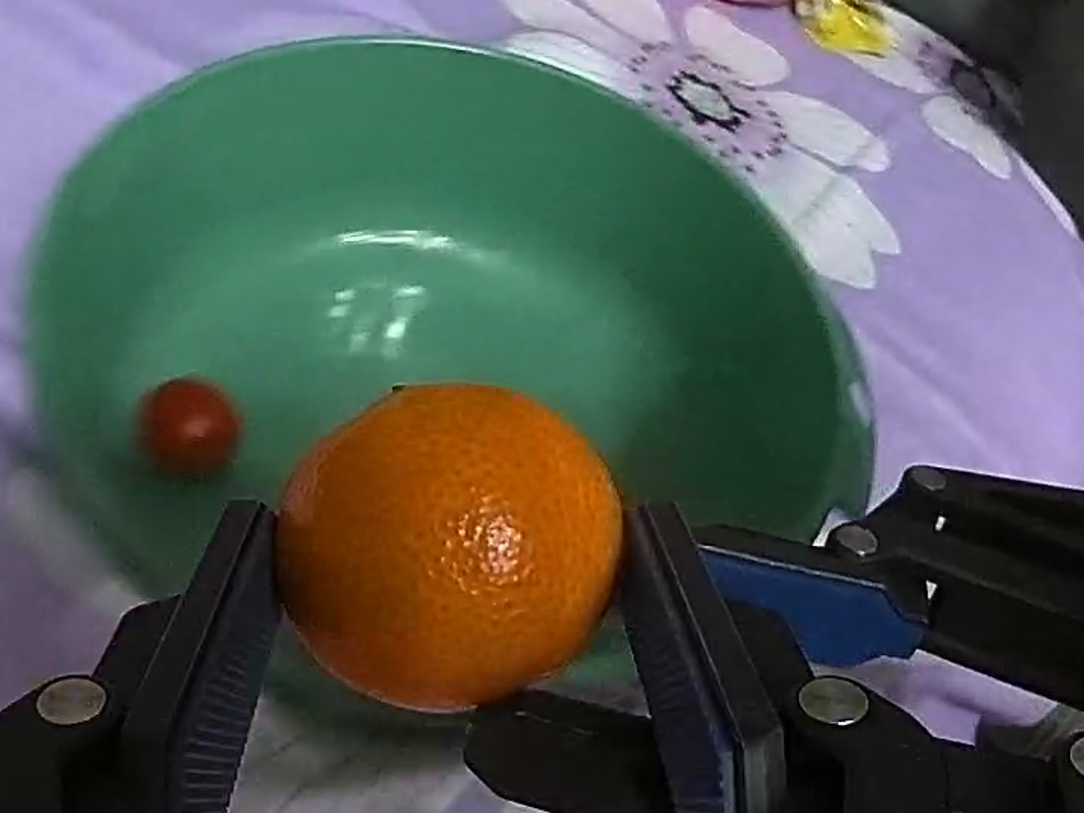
To push the green bowl at (225, 187) off the farther of the photo's left and right edges, which side of it do I poke, left or right?
Left

Suppose the arm on whichever side of the frame is closer handles the green bowl at (225, 187). Is that the right-side arm?
No

